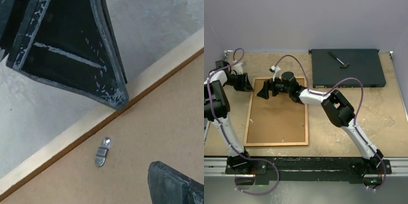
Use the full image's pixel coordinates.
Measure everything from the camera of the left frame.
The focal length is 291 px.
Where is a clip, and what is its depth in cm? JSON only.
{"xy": [103, 151], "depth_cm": 22.0}
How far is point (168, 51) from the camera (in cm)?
23.2
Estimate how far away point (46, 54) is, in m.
0.187
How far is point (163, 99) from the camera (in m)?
0.207
